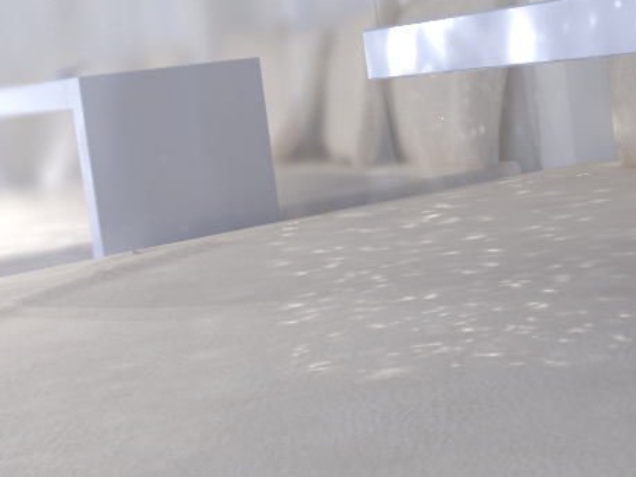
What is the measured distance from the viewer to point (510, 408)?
1.02m

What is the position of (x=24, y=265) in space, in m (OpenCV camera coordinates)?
(-0.57, 0.05, 2.51)

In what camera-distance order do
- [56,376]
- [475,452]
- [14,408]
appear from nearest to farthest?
[475,452] → [14,408] → [56,376]

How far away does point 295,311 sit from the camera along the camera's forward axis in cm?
159

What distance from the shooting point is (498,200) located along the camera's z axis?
2.42m

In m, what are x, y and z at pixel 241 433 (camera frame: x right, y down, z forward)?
(-0.06, 0.16, 1.06)

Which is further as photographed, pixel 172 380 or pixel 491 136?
pixel 491 136

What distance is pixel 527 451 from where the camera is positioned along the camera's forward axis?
0.92m

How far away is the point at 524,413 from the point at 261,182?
1.79 meters

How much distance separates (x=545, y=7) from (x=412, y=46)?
0.86 ft

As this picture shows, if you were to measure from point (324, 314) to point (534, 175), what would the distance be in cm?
141

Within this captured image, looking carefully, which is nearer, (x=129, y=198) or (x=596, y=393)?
(x=596, y=393)

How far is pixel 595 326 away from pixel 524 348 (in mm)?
98

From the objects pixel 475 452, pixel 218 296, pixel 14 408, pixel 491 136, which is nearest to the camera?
pixel 475 452

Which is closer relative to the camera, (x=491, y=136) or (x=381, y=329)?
(x=381, y=329)

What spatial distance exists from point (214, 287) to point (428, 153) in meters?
1.17

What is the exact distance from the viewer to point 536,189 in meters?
2.51

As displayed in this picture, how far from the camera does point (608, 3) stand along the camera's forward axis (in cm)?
117

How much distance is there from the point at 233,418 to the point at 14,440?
0.72ft

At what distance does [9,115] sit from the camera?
2.49 m

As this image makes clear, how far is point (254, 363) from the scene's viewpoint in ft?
4.37

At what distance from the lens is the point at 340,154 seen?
2837 mm

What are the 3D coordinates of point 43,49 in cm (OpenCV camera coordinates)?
(-55, -38, 252)
